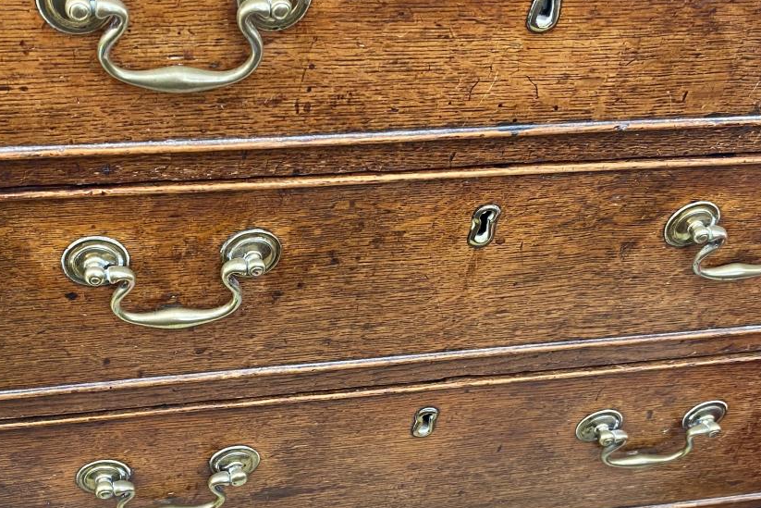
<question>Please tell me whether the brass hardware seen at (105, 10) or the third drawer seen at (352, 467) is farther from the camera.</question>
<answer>It's the third drawer.</answer>
